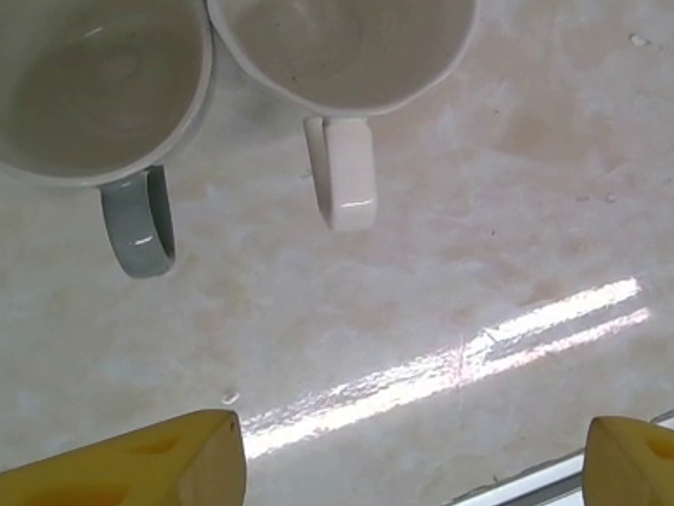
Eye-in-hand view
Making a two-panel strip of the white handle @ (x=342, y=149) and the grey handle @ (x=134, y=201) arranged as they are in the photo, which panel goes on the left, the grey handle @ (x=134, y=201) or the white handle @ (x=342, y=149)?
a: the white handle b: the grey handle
b
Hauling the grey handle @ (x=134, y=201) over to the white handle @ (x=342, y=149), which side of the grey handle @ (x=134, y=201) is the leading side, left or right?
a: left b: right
b
